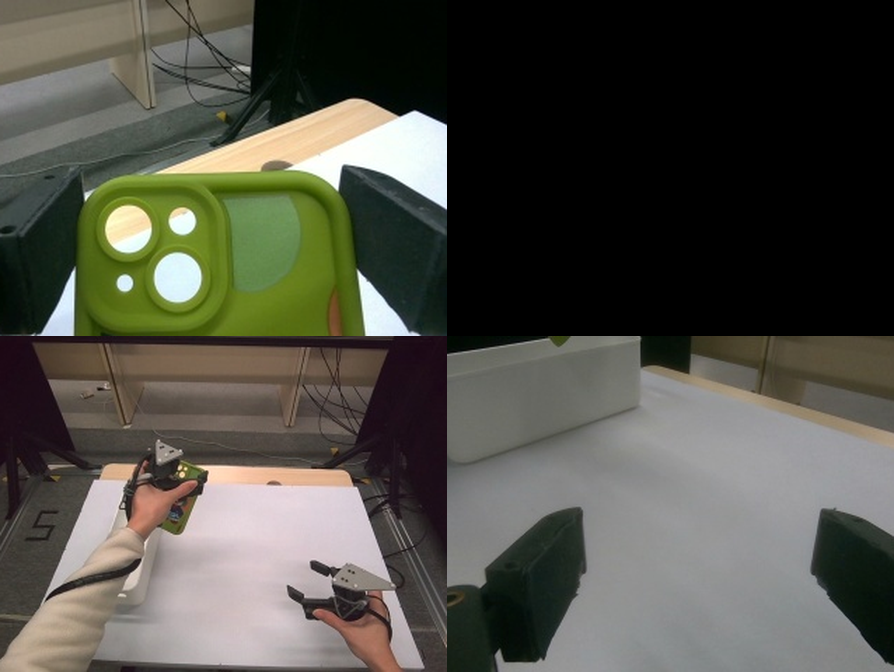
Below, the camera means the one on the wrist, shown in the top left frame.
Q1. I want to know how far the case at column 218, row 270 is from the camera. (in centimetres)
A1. 8.5 cm

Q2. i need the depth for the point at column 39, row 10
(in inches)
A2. 48.9 in

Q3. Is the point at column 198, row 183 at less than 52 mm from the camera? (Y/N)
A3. N

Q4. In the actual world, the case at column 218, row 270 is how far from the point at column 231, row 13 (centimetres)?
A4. 186.4 cm

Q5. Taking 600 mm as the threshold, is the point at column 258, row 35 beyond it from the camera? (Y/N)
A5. Y

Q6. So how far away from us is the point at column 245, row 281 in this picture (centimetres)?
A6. 8.6 cm

